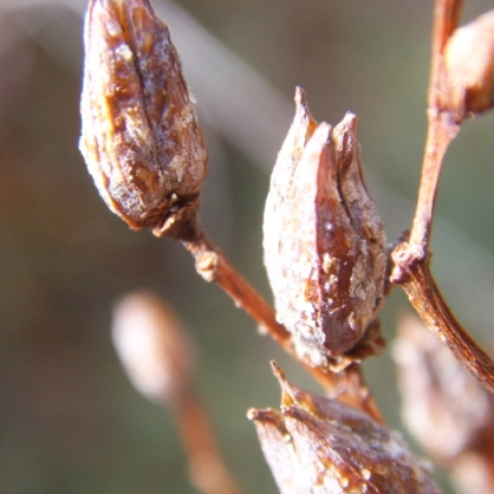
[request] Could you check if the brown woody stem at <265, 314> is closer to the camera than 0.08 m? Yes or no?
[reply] yes
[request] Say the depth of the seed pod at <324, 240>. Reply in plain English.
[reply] Somewhere near 0.033 m.
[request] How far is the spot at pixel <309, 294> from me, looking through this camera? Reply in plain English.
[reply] 0.033 m from the camera.
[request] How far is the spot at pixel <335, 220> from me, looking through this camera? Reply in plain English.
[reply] Roughly 0.032 m from the viewpoint.
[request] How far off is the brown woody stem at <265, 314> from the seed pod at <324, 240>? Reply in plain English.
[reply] approx 0.005 m
